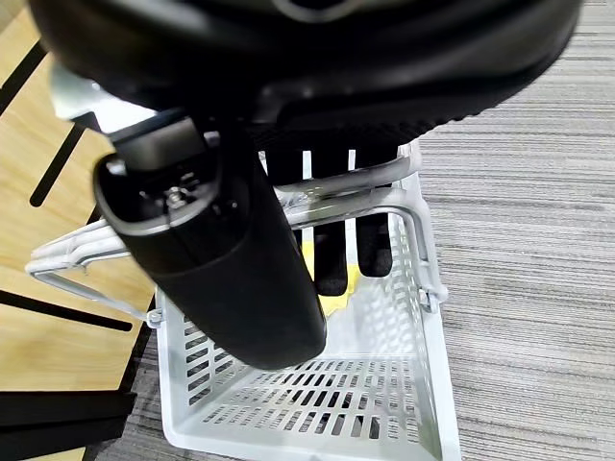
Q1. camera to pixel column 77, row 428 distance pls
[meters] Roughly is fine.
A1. It's roughly 0.48 m from the lens.

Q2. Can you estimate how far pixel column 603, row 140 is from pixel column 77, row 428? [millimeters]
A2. Estimated: 1208 mm.

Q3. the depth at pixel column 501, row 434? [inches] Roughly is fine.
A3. 19 in, roughly.

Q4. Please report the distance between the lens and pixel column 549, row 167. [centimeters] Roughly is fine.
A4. It's 65 cm away.

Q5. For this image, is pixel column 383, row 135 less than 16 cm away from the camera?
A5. yep

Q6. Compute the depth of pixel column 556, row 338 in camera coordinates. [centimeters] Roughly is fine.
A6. 52 cm, roughly.

